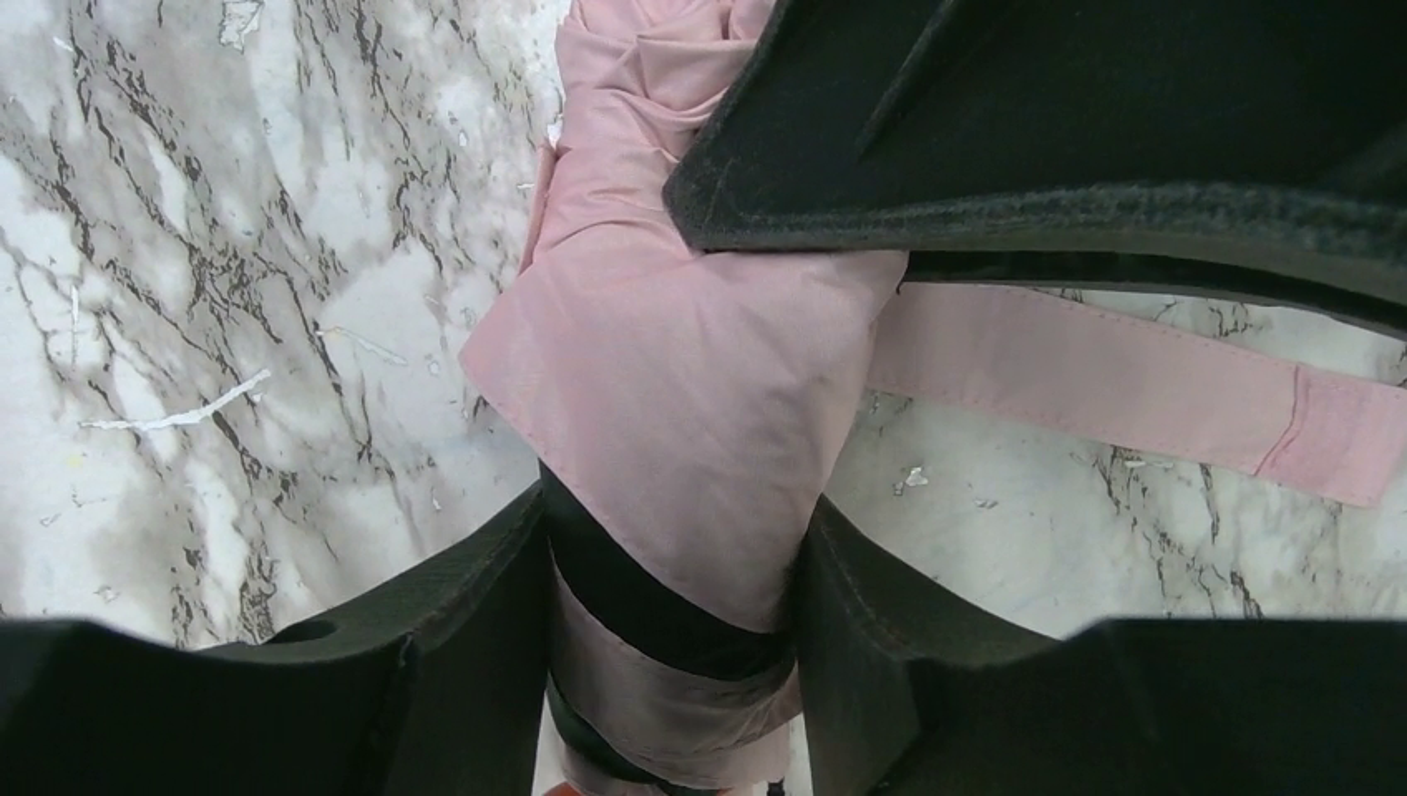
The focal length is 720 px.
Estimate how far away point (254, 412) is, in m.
0.16
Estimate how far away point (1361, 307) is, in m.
0.07
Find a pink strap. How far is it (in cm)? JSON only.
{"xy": [1009, 352], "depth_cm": 16.5}
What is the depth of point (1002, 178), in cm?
7.2
